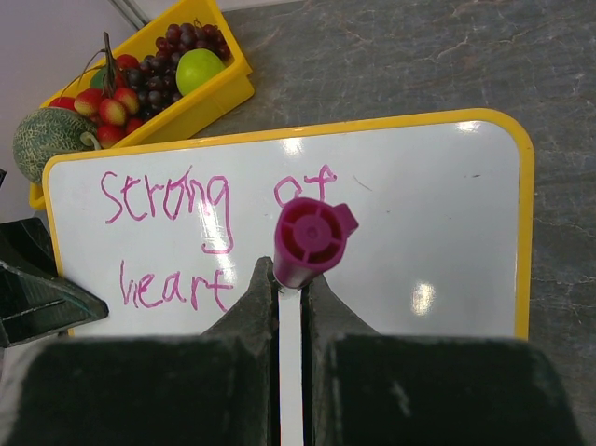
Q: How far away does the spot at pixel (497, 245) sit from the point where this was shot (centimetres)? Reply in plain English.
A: It's 17.7 centimeters away.
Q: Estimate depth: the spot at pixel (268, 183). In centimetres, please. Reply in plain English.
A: Around 22.2 centimeters.
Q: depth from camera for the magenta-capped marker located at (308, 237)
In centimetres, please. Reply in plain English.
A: The magenta-capped marker located at (308, 237) sits about 6.6 centimeters away.
